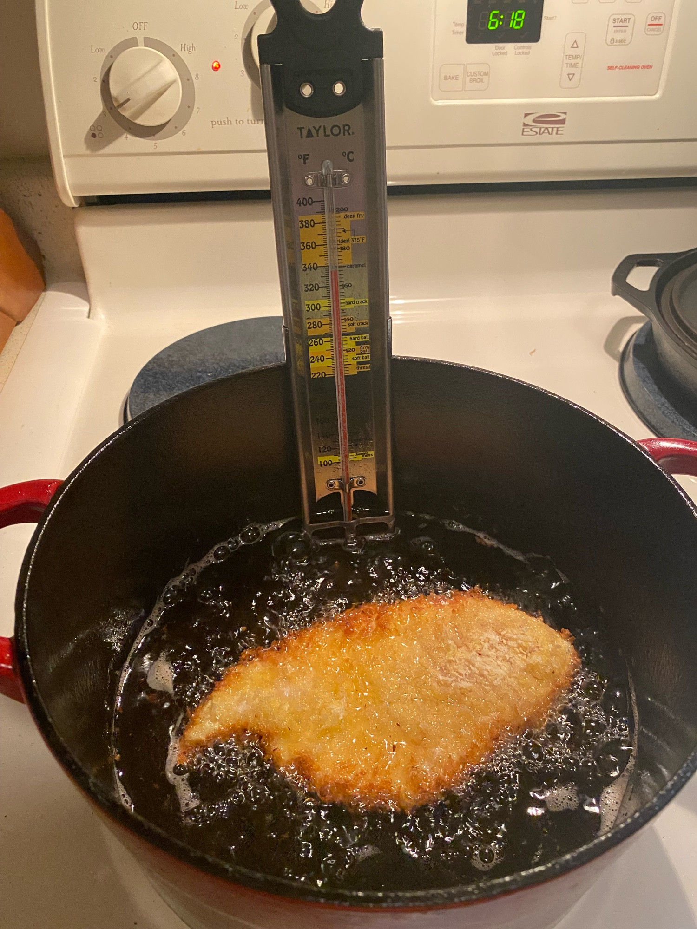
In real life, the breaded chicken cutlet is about 187 mm long.
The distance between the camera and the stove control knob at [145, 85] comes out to 515 mm.
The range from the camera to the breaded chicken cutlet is 419 mm.
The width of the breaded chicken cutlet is 96 mm.
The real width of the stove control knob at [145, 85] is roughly 47 mm.
